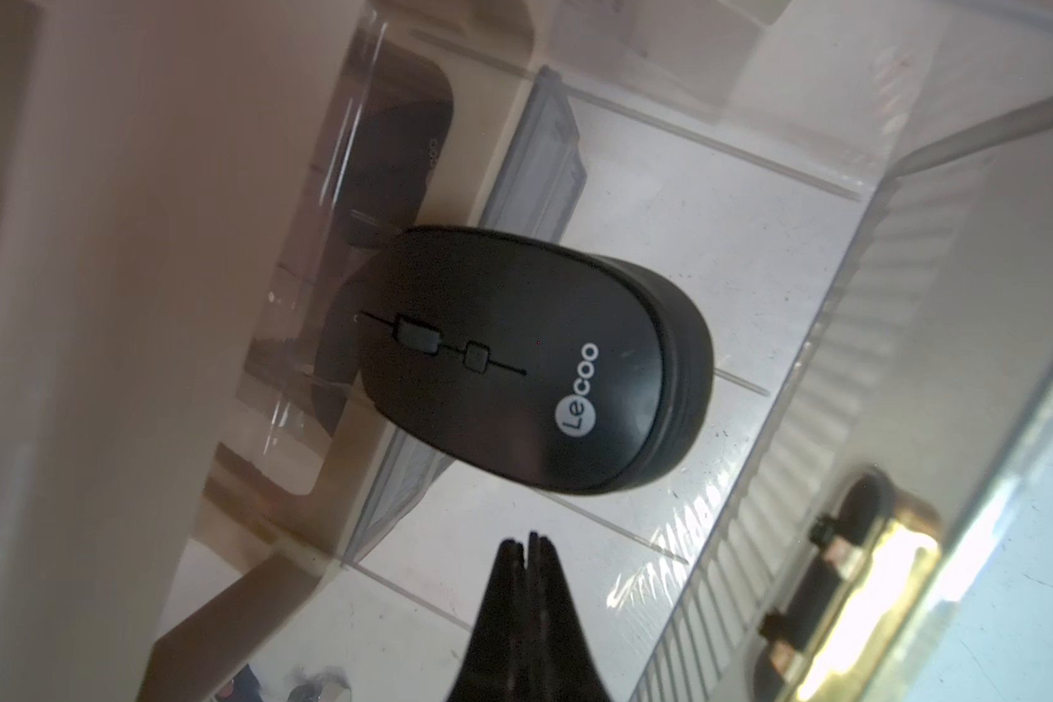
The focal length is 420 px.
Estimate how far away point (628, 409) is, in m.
0.10
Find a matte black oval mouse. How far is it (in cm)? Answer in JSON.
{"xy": [534, 351], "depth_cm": 10.3}
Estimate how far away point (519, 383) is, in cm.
10.4
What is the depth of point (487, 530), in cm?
31.5
